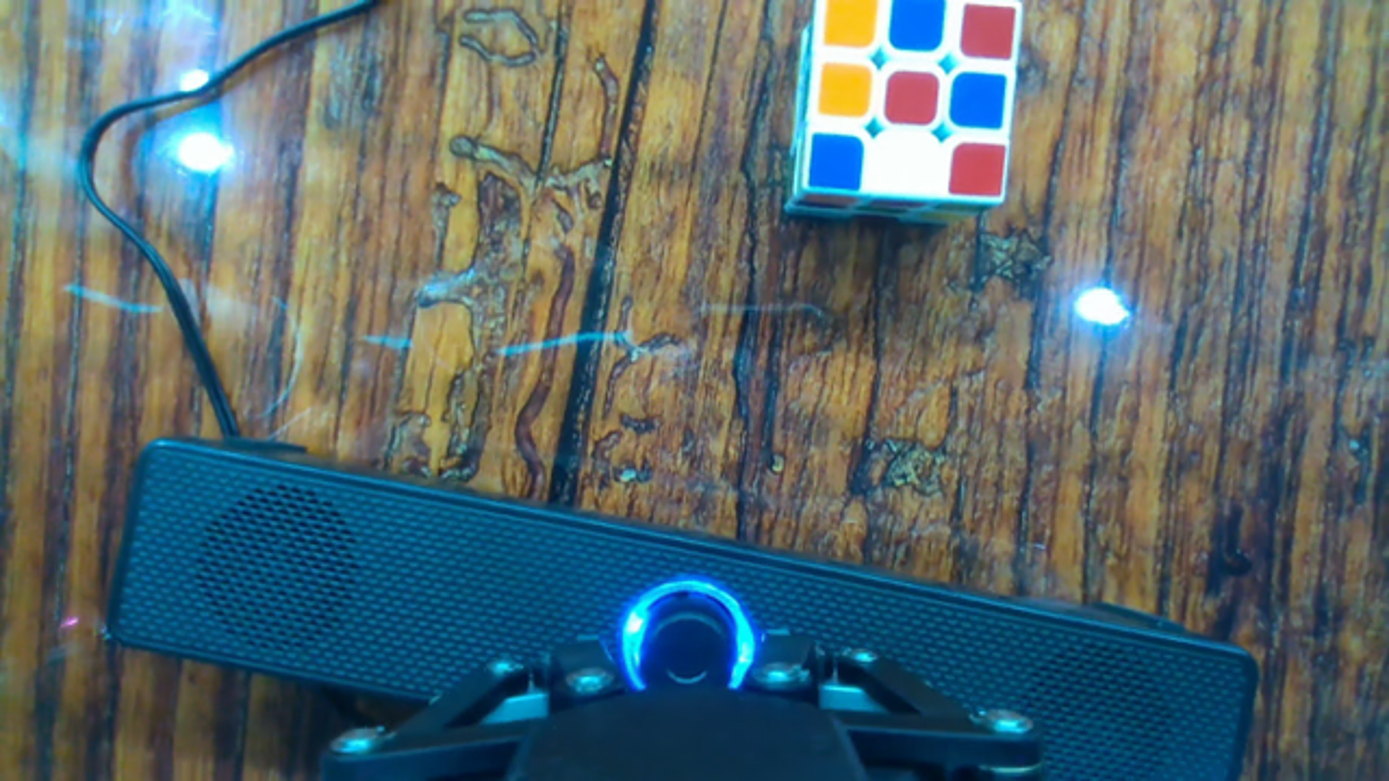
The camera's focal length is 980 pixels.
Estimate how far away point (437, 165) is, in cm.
32.4
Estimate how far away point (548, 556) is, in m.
0.274
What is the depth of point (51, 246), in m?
0.325
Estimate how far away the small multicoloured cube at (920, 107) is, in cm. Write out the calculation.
True span: about 5.8 cm
Edges: (797, 97), (1011, 116)
Apparent span = sqrt((1011 - 797)^2 + (116 - 97)^2) = 215 px
Depth = focal length * true span / apparent span = 980 * 5.8 / 215 = 26.4 cm
